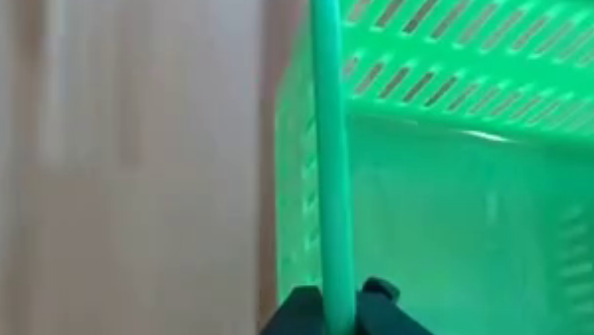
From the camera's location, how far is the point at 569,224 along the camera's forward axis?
20.3cm

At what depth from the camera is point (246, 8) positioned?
0.900 ft

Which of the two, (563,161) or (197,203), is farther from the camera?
(197,203)

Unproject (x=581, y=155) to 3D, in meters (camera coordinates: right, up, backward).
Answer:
(0.091, 0.004, -0.211)

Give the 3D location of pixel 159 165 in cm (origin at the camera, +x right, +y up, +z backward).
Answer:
(-5.6, 0.1, -26.0)

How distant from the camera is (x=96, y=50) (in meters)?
0.265

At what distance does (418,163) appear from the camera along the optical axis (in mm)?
191

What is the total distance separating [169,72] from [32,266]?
9.6 cm

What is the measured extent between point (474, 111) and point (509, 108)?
0.034ft

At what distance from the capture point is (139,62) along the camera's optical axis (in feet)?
0.872

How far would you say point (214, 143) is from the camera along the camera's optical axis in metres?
0.264

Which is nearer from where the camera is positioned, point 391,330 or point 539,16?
point 391,330

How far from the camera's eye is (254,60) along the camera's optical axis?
0.271 meters

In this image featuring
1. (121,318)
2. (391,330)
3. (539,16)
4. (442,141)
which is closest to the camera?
(391,330)

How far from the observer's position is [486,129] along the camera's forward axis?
0.660 ft

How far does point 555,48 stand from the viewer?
174mm

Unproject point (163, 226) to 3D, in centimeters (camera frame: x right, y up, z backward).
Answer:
(-5.4, -2.4, -25.6)

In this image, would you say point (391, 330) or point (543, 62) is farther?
point (543, 62)

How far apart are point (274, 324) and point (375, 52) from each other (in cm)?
9.9

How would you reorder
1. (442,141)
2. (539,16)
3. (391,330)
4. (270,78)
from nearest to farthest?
(391,330)
(539,16)
(442,141)
(270,78)

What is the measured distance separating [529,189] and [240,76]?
12.5cm

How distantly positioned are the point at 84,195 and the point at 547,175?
172 millimetres

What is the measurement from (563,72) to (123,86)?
0.545ft
